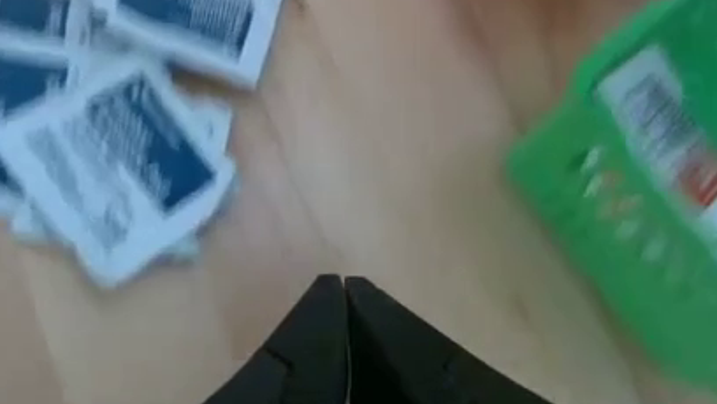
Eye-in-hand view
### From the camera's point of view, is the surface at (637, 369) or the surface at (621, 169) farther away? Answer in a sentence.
Given the surface at (621, 169) and the surface at (637, 369), the farther one from the lens is the surface at (637, 369).

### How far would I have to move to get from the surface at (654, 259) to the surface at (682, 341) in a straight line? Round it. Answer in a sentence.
From the surface at (654, 259) to the surface at (682, 341) it is 0.03 meters.

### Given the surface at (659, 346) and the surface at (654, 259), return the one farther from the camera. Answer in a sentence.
Checking the surface at (659, 346) against the surface at (654, 259), the farther from the camera turns out to be the surface at (659, 346).

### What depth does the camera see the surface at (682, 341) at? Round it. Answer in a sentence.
The distance from the camera to the surface at (682, 341) comes out to 0.17 meters.

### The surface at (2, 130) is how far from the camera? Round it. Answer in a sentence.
The image puts the surface at (2, 130) at a depth of 0.14 meters.

